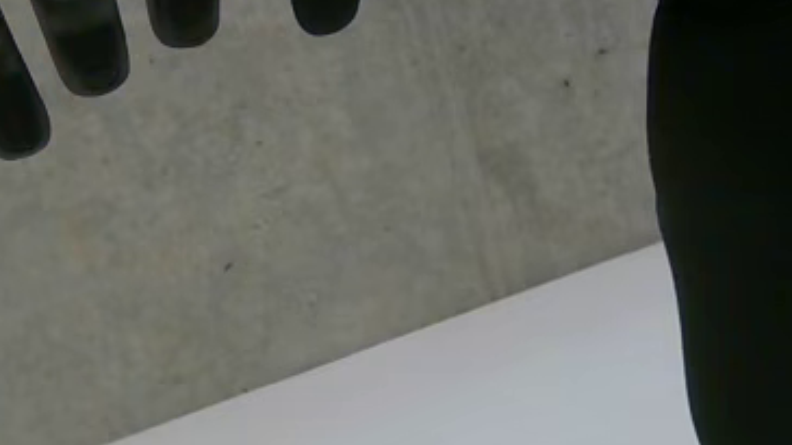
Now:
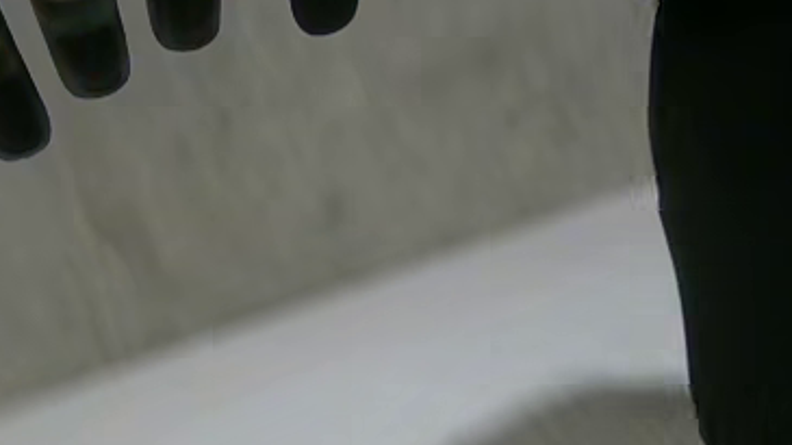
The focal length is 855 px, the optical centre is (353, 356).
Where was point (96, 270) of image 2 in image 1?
[482, 203]
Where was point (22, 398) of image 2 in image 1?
[414, 322]
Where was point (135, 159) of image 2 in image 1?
[521, 96]
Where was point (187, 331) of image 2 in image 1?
[560, 261]
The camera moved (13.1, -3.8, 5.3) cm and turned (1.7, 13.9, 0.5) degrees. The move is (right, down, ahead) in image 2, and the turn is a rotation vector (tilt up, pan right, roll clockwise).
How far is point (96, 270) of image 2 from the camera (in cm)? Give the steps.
Same point in image 1: (482, 203)
Lens distortion: small
Without the rotation = (482, 203) rotated by (-1.7, -13.9, -0.5) degrees = (272, 230)
Disparity in x = 272 - 96 = 176 px
Pixels from centre = 272 - 353 = -81 px
Depth = (focal length × move right - pixels from centre × move ahead) / disparity = (855 × 13.1 - (-81) × 5.3) / 176 = (11200.5 - (-429.3)) / 176 = 11629.8 / 176 = 66.1 cm
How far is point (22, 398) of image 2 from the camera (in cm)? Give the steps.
Same point in image 1: (414, 322)
Lens distortion: small
Without the rotation = (414, 322) rotated by (-1.7, -13.9, -0.5) degrees = (205, 348)
Disparity in x = 205 - 22 = 183 px
Pixels from centre = 205 - 353 = -148 px
Depth = (focal length × move right - pixels from centre × move ahead) / disparity = (855 × 13.1 - (-148) × 5.3) / 183 = (11200.5 - (-784.4)) / 183 = 11984.9 / 183 = 65.5 cm
